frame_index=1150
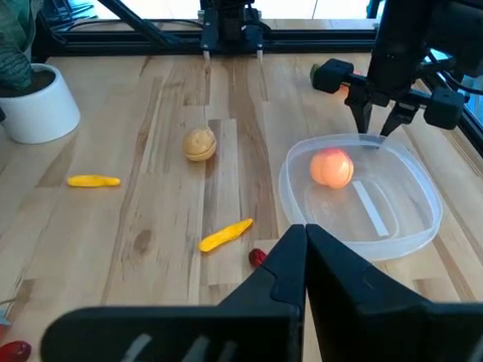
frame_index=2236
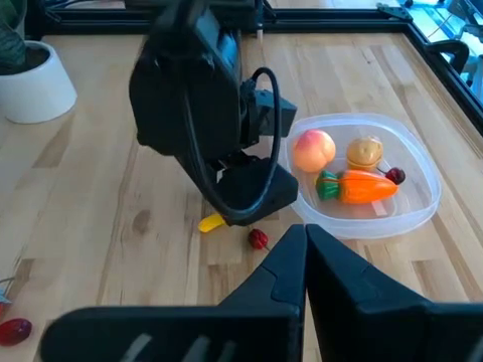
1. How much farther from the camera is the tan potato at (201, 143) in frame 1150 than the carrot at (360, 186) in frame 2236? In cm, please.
6.8
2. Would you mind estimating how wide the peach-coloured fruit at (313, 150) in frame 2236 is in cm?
5.2
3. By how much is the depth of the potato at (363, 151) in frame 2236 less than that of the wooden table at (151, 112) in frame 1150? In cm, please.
13.4
